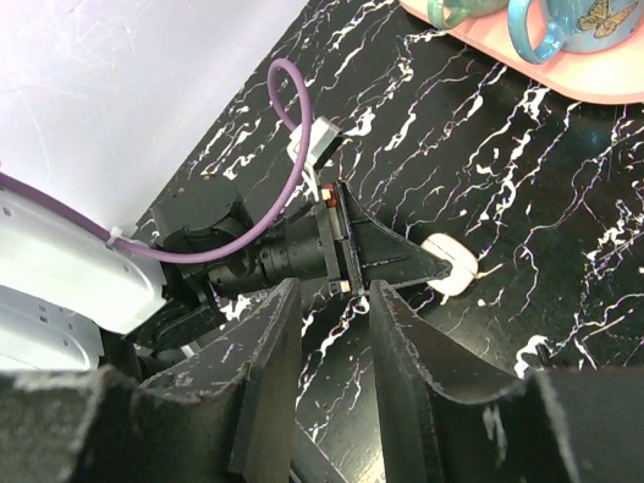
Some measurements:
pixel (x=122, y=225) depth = 0.748 m
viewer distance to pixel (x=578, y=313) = 0.374 m
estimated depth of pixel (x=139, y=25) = 0.617 m
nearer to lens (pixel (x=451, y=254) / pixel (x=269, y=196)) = pixel (x=451, y=254)
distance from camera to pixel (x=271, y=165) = 0.610 m
